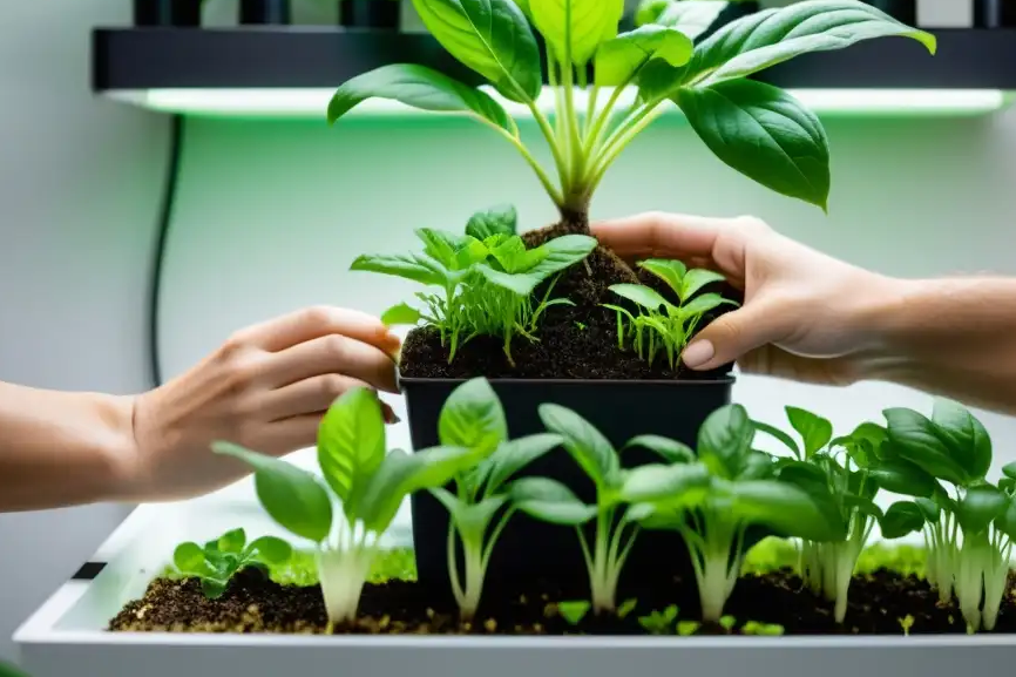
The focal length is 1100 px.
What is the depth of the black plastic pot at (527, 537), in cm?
59.6
